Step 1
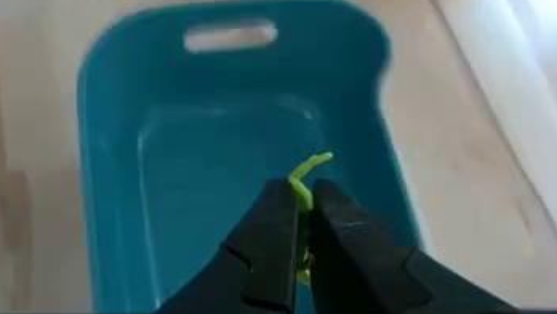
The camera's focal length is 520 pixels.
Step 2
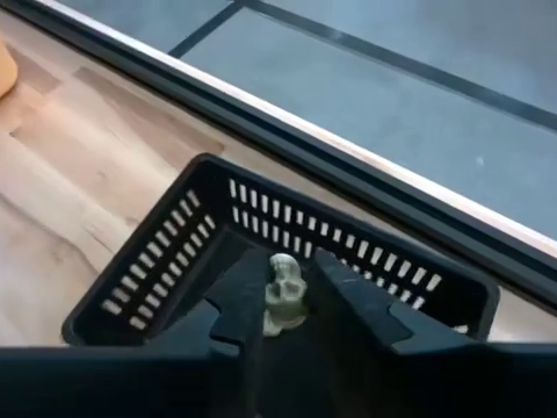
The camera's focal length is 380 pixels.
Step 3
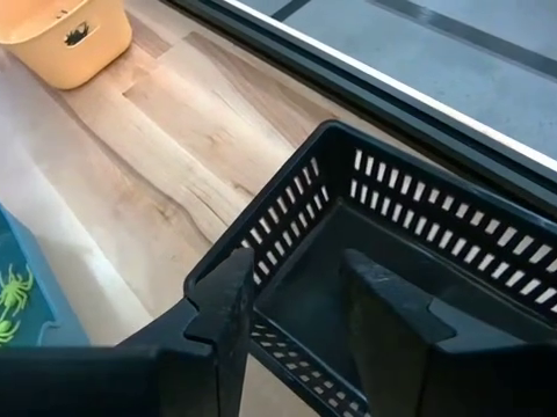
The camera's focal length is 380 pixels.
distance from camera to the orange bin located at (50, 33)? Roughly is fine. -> It's about 11 inches away.
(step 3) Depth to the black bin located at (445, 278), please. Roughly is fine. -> About 8 inches from the camera.
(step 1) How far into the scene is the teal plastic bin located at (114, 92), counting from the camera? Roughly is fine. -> Roughly 7 inches.
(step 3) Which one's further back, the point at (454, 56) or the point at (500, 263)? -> The point at (454, 56), it's more distant.
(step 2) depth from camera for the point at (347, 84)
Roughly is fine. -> Close to 57 inches.
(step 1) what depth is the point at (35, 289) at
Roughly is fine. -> The point at (35, 289) sits about 7 inches away.
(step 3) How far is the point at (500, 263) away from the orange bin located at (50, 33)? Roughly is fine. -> approx 13 inches
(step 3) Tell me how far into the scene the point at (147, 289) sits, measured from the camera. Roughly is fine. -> 9 inches.
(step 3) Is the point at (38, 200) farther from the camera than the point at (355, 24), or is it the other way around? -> The point at (355, 24), I'd say.
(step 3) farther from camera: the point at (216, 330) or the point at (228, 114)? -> Farther: the point at (228, 114)
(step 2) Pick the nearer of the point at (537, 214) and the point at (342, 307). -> That's the point at (342, 307).
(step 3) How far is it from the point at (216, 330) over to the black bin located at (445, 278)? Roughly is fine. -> Roughly 7 inches in a straight line.
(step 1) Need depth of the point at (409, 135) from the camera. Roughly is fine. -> That's 9 inches.
